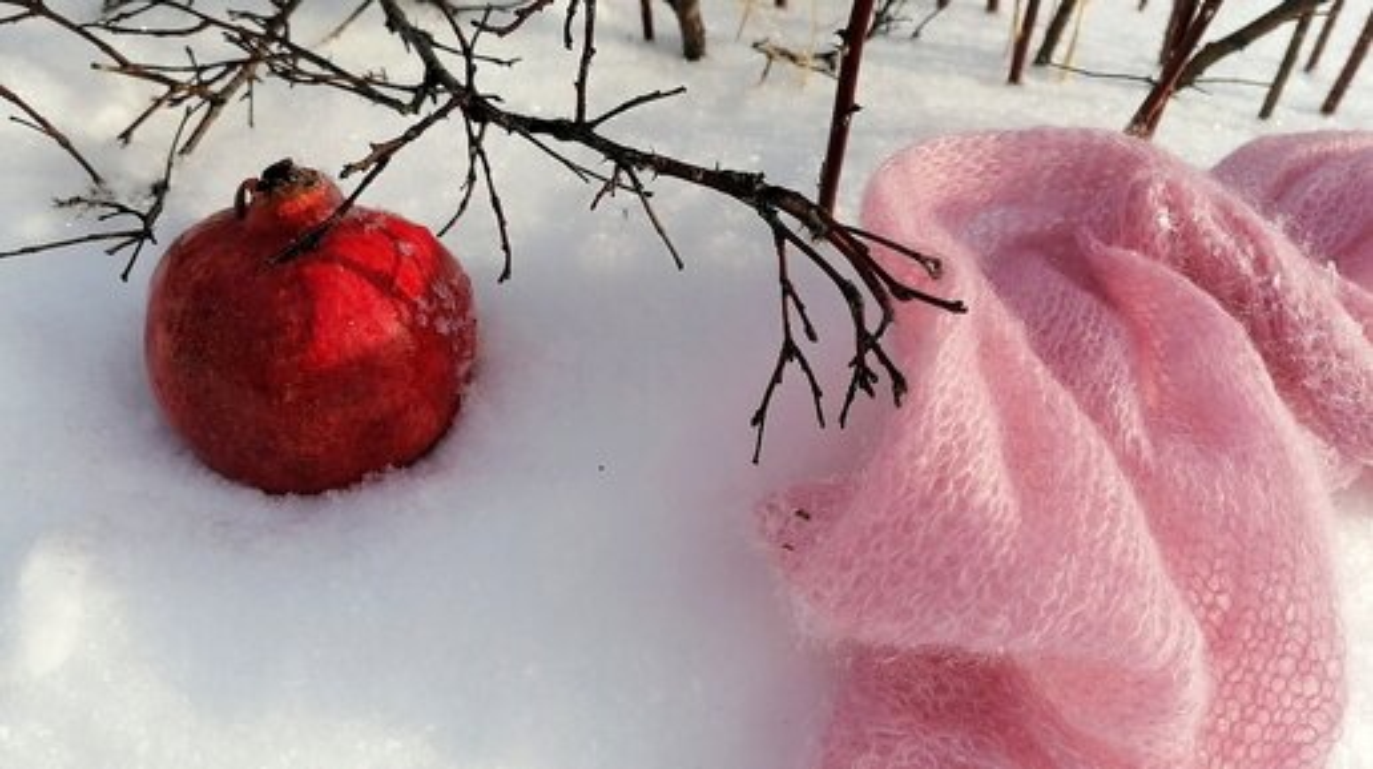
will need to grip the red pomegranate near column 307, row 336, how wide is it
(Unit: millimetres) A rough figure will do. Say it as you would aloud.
ninety millimetres
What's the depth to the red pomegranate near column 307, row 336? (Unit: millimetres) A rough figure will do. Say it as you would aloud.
five hundred sixty-five millimetres
